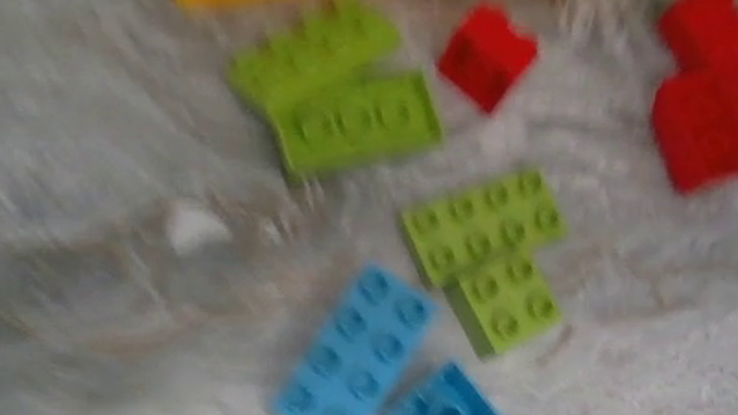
To keep a tool well away from the small green brick at (504,216), on which side of the wide lime green brick at (336,41) should it wait, left or right in the image?

left

After rotating this photo by 360 degrees, is the wide lime green brick at (336,41) to the left or right of the small green brick at (504,216)?

left

